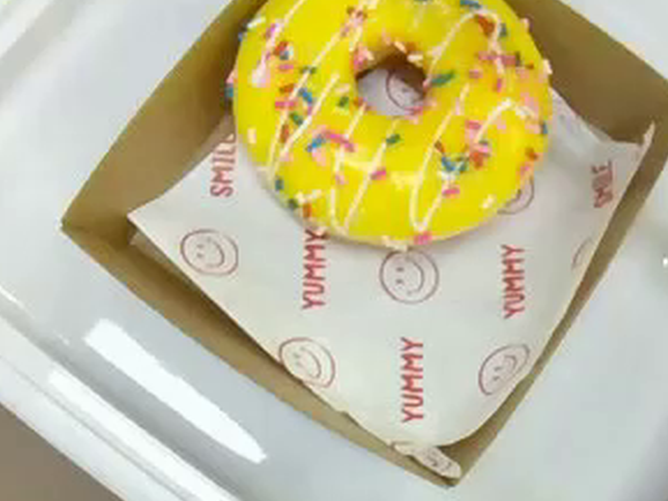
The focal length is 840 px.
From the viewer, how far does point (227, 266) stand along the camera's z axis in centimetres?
24.7

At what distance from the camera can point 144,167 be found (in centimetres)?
24.1

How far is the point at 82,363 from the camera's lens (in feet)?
0.78

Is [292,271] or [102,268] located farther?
[292,271]

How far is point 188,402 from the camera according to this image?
238 millimetres

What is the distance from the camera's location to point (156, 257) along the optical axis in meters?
0.24

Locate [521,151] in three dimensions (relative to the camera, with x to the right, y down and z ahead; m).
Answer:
(0.052, -0.029, 0.233)

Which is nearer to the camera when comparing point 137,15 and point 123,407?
point 123,407

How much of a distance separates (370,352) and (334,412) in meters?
0.03

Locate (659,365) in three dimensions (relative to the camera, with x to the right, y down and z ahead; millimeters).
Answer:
(100, 34, 245)

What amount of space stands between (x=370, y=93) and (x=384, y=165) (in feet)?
0.14

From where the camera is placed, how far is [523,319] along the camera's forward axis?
24.4 cm

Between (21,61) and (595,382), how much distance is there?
0.20m

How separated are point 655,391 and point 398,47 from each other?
130mm

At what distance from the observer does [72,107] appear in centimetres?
25.8

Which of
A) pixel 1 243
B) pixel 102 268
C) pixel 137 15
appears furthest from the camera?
pixel 137 15

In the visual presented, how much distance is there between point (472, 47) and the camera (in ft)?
0.78

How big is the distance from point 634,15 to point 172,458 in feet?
0.71

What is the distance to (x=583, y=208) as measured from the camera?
25.3cm

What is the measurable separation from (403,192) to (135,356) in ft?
0.30

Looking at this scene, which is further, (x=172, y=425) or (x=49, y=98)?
(x=49, y=98)

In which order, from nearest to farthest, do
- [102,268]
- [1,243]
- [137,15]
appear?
1. [102,268]
2. [1,243]
3. [137,15]

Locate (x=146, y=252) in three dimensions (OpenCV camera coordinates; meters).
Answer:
(-0.055, 0.000, 0.244)
